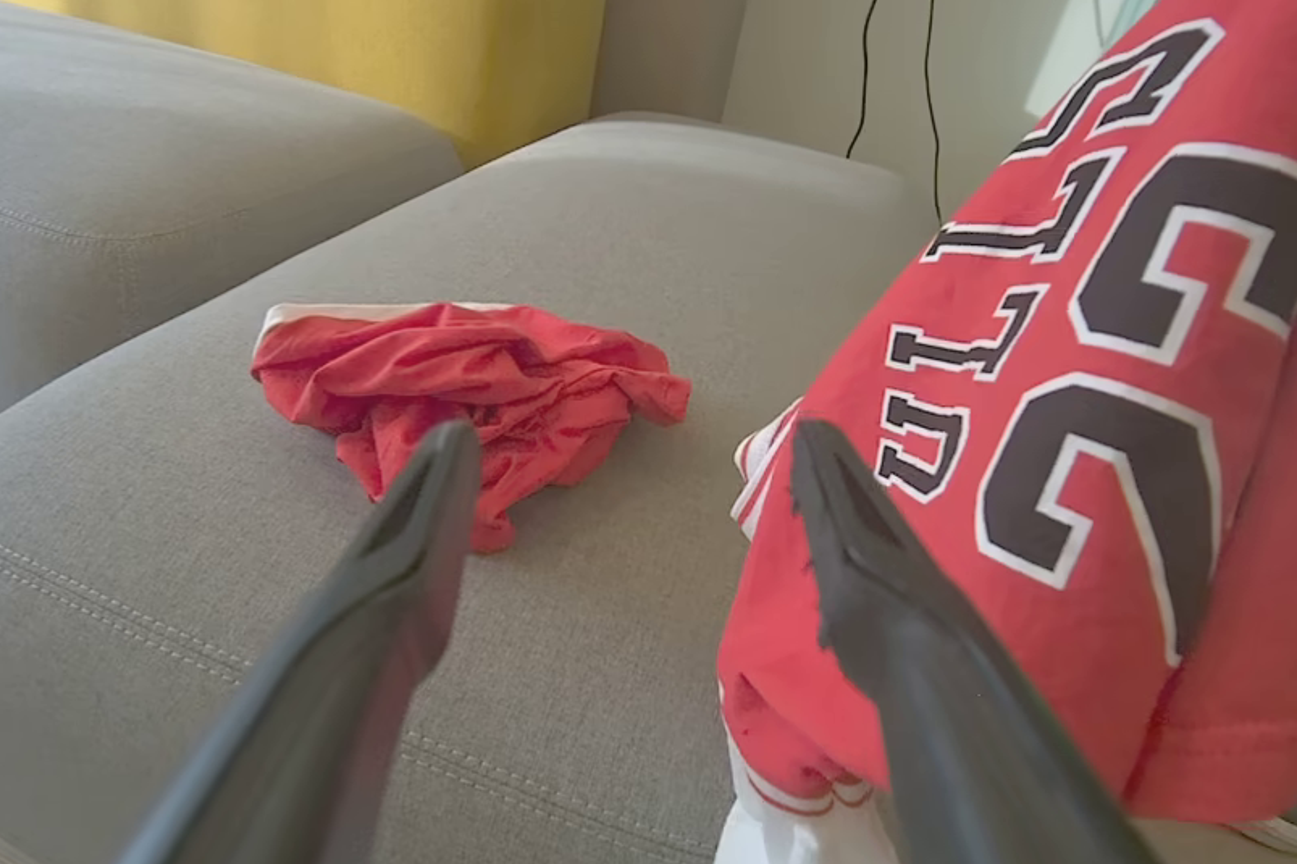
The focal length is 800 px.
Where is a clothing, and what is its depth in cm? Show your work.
Location: (370, 372)
Opposite edges: (255, 359), (603, 457)
Span in pixels = sqrt((603 - 255)**2 + (457 - 359)**2) = 362 px
True span ~ 18.0 cm
Depth = focal length * true span / span in pixels = 800 * 18.0 / 362 = 39.8 cm
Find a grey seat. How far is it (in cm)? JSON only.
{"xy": [133, 522], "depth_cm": 37.7}
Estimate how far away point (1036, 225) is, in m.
0.17
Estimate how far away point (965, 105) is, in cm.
137.0
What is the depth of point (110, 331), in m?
0.67
